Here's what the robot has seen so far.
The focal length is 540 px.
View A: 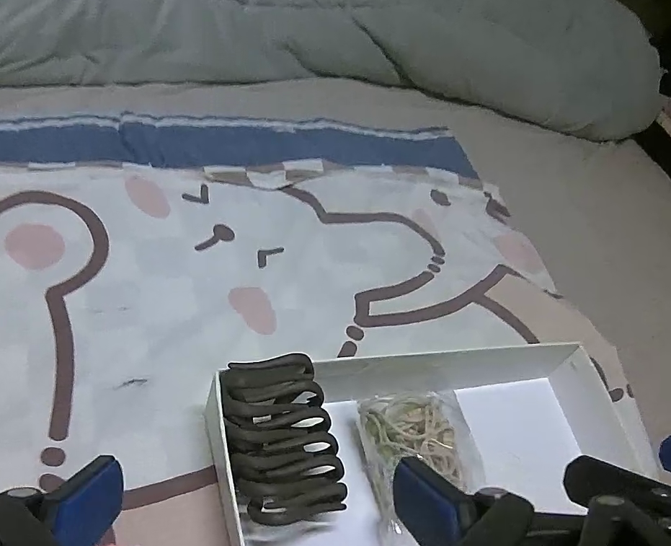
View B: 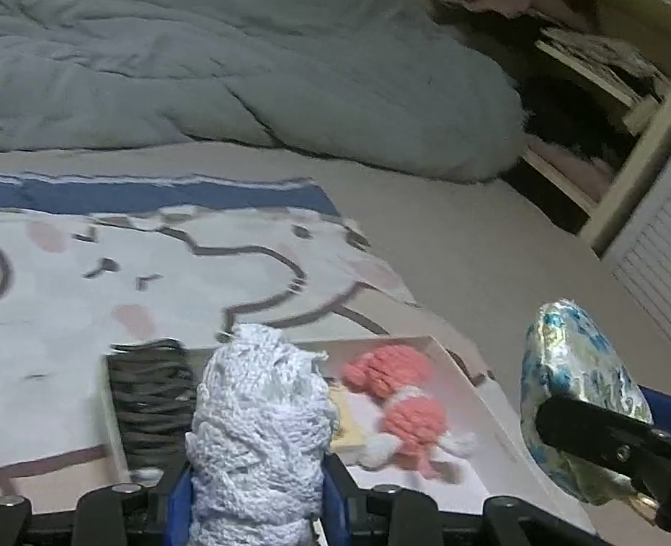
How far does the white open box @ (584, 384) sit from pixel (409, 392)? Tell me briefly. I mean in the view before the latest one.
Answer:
Around 17.2 centimetres.
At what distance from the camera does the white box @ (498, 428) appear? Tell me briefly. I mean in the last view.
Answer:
44.7 centimetres, roughly.
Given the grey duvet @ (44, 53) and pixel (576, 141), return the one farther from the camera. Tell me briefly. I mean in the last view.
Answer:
Pixel (576, 141), it's more distant.
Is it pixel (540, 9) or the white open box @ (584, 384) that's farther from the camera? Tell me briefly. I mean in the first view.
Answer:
Pixel (540, 9) is the farther one.
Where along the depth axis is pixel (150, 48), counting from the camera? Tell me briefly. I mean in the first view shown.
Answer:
Approximately 55.0 centimetres.
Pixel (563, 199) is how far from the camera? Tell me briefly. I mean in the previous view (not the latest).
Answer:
It's about 73.2 centimetres away.
